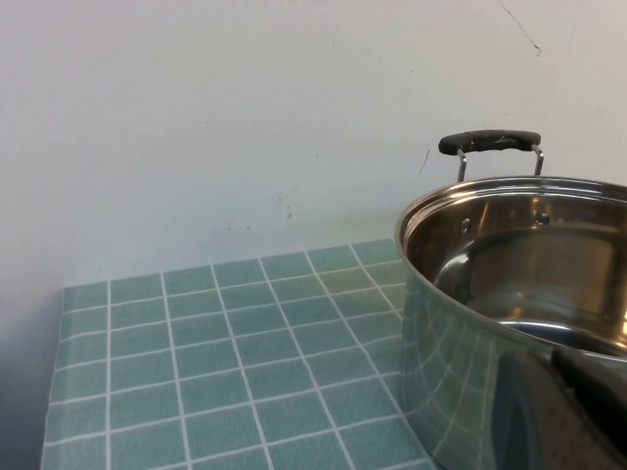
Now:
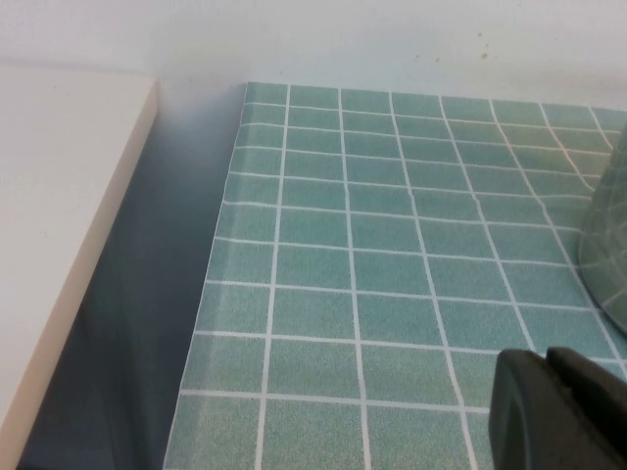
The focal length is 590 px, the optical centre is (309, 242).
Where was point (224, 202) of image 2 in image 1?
[46, 444]
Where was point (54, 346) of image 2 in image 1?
out of view
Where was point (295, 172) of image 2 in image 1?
[122, 384]
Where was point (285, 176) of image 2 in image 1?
[112, 392]
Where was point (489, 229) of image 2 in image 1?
[323, 395]
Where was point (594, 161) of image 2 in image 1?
[405, 292]
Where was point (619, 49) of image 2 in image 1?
[402, 186]
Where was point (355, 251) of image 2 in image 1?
[193, 463]
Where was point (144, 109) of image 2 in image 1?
out of view
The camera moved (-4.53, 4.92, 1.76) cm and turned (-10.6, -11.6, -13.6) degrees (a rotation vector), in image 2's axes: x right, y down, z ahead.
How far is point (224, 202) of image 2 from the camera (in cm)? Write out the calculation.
Match in image 1: (46, 444)
Lens distortion: small
Corrected for the turn = (46, 444) rotated by (10.6, 11.6, 13.6) degrees = (162, 273)
Disparity in y = 273 − 202 = 71 px
Pixels from centre = 273 − 242 = 31 px
Depth = (focal length × move down − pixels from centre × move ahead) ÷ disparity = (590 × 4.92 − 31 × 1.76) ÷ 71 = (2902.8 − 54.56) ÷ 71 = 2848.24 ÷ 71 = 40.1 cm
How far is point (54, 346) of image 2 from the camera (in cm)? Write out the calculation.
Match in image 1: out of view, so can't triangulate
Estimated depth ≈ 32.0 cm
